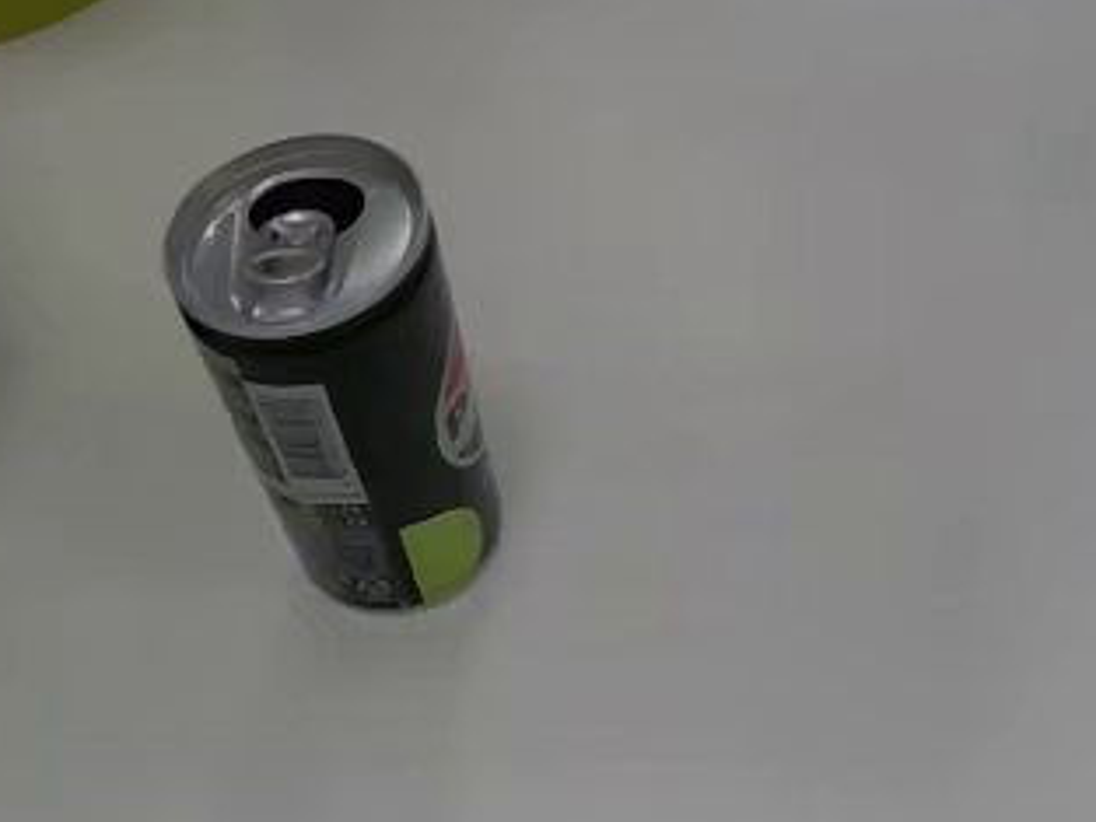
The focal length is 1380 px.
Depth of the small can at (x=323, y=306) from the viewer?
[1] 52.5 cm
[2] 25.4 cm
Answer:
2
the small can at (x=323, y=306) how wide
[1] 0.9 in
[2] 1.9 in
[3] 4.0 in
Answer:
2
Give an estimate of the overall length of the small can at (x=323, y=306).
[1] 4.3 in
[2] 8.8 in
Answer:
1
